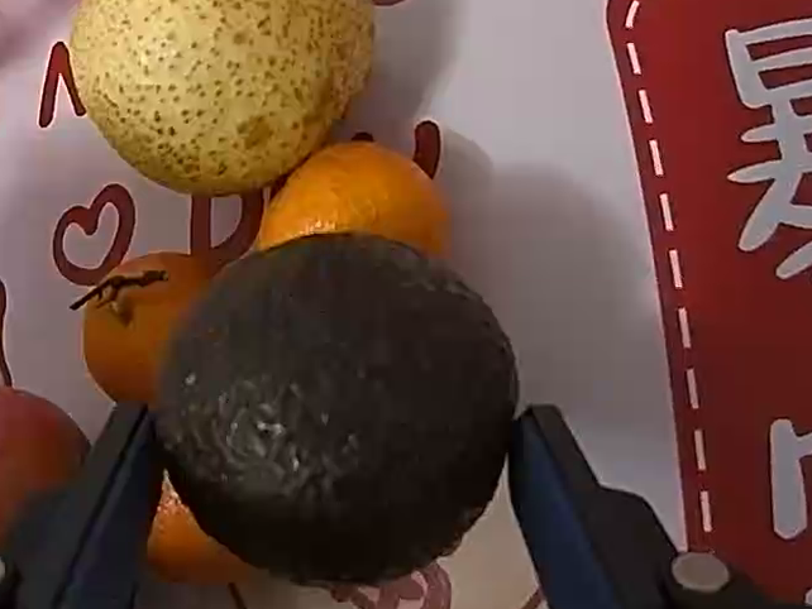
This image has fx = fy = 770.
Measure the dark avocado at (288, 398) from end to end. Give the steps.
Physical size ≈ 5.2 cm
Opposite edges: (163, 369), (506, 449)
Size in the image = sqrt((506 - 163)^2 + (449 - 369)^2) = 352 px
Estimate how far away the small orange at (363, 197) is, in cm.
15.6
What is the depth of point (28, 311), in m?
0.216
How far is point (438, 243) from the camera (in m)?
0.156
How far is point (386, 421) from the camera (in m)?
0.100
